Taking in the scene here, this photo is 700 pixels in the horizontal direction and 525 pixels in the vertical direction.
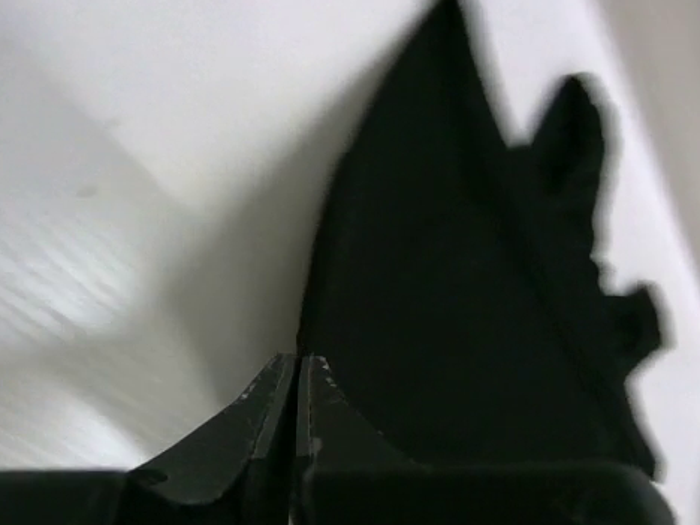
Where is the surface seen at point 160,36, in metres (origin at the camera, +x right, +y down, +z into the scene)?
(-0.067, -0.080, 0.208)

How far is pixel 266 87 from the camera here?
0.241m

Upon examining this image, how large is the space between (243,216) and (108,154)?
5.7 cm

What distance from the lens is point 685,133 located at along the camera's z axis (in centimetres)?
52.9

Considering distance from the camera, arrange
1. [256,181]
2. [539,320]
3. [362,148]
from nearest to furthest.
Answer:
[256,181]
[362,148]
[539,320]

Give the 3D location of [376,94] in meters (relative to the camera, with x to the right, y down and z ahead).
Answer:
(0.012, -0.081, 0.290)

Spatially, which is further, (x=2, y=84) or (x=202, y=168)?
(x=202, y=168)

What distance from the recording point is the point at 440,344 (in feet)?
1.043

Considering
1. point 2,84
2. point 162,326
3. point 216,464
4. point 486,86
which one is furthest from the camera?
point 486,86

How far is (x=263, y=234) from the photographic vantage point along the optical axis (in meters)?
0.236

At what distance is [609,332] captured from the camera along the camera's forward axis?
1.532 feet

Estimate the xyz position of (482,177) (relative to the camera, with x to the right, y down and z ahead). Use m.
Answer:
(0.077, -0.050, 0.353)

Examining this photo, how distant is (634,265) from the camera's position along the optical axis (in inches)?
21.01

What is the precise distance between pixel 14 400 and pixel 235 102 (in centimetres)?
13.4

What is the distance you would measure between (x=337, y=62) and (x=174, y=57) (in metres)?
0.085

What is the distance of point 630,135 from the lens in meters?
0.533

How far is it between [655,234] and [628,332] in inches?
5.05

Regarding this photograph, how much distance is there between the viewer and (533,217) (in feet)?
1.286

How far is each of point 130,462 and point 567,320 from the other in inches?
12.81

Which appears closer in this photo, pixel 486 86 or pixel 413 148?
pixel 413 148

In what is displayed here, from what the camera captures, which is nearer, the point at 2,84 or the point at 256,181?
the point at 2,84

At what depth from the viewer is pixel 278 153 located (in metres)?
0.244

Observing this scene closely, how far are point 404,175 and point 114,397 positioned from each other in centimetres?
17.9
